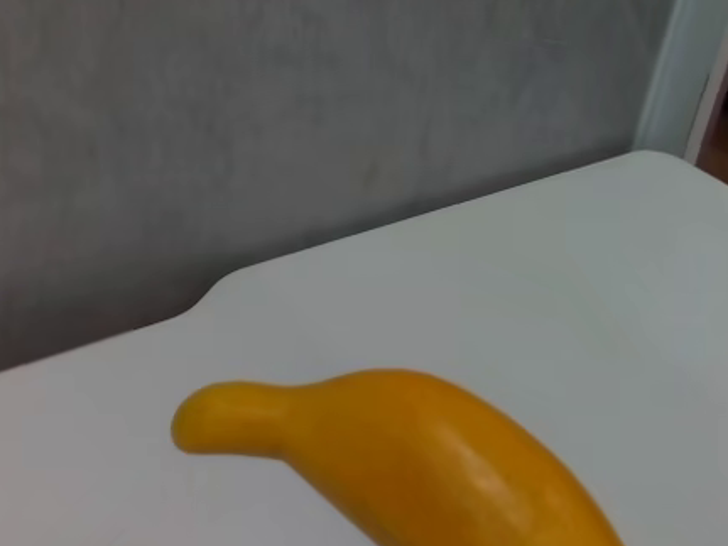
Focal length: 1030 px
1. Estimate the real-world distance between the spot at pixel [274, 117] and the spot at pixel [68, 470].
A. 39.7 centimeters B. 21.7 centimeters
B
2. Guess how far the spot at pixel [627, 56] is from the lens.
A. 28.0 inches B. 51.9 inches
A
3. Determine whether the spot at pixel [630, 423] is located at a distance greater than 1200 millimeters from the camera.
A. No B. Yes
A
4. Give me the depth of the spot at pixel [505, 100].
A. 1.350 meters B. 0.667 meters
B
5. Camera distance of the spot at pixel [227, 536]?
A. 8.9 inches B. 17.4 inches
B
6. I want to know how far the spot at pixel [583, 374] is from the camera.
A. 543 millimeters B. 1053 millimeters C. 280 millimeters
A
